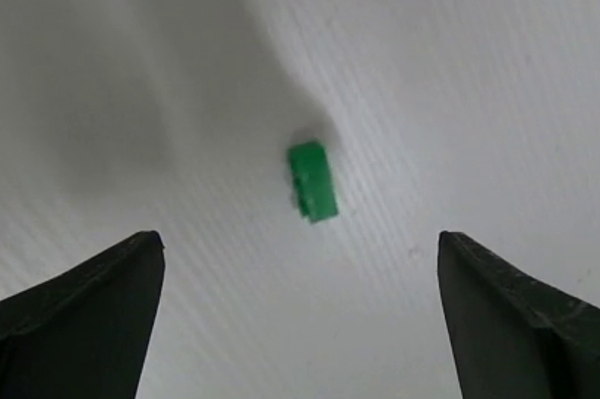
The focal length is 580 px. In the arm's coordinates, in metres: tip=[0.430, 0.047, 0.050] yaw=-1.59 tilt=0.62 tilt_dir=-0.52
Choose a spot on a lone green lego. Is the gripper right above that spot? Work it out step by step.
Lone green lego: at (312, 182)
Spot straight below the gripper: (263, 195)
Gap right in the picture ≈ 0.013 m
Gap up in the picture ≈ 0.005 m
Picture right, in the arm's axes = (cos(yaw), sin(yaw)) = (cos(-1.59), sin(-1.59)) = (-0.019, -1.000)
Picture up, in the arm's axes = (-sin(yaw), cos(yaw)) = (1.000, -0.019)
Move = gap right × picture right + gap up × picture up = 0.013 × (-0.019, -1.000) + 0.005 × (1.000, -0.019) = (0.005, -0.013) m
Target = tip + move = (0.430, 0.047) + (0.005, -0.013) = (0.435, 0.034) m
Length of the move = √(0.005² + (-0.013)²) = 0.014 m
Lined up (within 0.02 m)? 0.014 < 0.02, so yes
